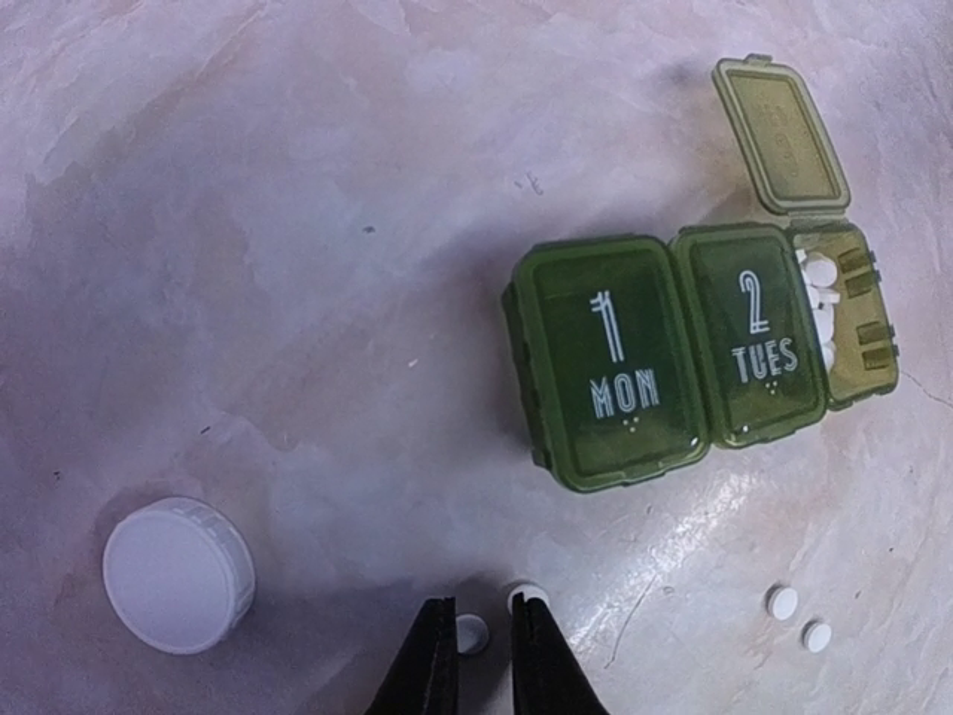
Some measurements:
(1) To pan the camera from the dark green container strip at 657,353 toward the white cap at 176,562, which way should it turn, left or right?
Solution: left
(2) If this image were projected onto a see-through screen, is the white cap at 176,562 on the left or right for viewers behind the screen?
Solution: right
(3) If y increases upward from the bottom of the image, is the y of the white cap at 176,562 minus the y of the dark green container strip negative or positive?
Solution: negative
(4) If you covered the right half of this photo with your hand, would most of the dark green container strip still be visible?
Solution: no
